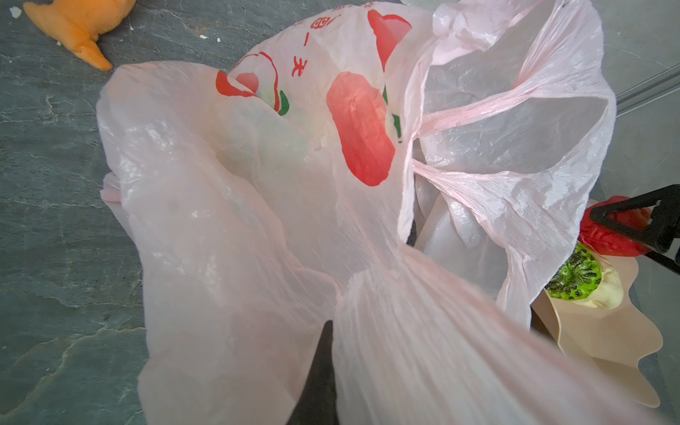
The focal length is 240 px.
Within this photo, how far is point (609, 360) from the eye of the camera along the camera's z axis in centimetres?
31.7

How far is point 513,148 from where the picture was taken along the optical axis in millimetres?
188

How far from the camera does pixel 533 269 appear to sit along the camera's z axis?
0.182 metres

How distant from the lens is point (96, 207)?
172 millimetres

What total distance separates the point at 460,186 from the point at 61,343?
11.66 inches

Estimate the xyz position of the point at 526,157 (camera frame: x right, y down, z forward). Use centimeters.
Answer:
(14.4, -3.2, 18.3)

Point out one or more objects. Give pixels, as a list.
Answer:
- plastic bag [220,220]

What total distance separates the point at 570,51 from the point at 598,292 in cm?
31.9

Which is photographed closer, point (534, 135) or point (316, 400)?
point (316, 400)

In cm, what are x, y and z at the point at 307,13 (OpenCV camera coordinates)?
(-4.4, -23.9, 32.3)

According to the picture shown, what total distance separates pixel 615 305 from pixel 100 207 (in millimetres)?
567

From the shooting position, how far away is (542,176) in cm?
17.7

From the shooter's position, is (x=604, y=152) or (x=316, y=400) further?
(x=604, y=152)

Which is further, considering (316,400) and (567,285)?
(567,285)

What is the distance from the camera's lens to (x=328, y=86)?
134 millimetres

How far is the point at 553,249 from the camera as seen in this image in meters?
0.176

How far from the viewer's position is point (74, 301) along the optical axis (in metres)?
0.154

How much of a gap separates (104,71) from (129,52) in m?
0.028
